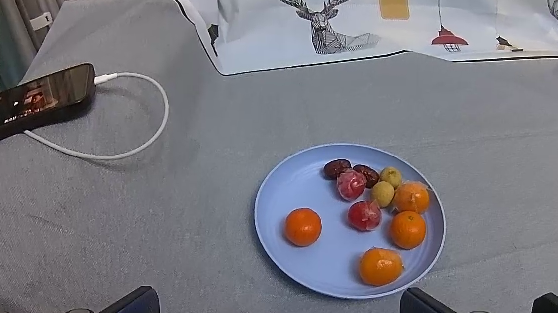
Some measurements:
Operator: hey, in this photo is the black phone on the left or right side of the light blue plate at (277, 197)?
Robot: Left
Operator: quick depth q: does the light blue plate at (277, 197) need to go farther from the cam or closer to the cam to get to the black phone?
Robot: Closer
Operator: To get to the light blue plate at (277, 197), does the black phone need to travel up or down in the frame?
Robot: Down
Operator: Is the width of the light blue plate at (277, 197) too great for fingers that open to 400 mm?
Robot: No
